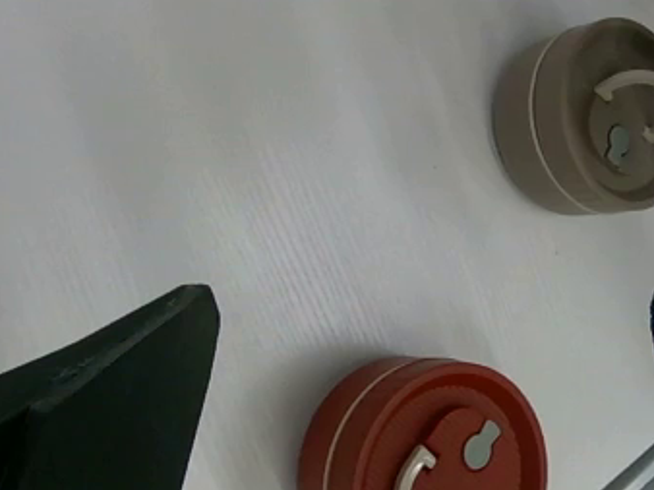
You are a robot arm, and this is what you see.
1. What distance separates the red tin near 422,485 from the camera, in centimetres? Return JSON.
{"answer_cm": 35.0}
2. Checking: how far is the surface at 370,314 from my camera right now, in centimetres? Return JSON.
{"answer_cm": 41.2}
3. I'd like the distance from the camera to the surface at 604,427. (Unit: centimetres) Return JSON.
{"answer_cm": 48.8}
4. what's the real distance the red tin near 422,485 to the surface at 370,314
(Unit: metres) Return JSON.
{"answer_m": 0.098}
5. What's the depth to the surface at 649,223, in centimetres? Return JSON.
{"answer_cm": 51.7}
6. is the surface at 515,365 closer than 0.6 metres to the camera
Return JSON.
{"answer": true}
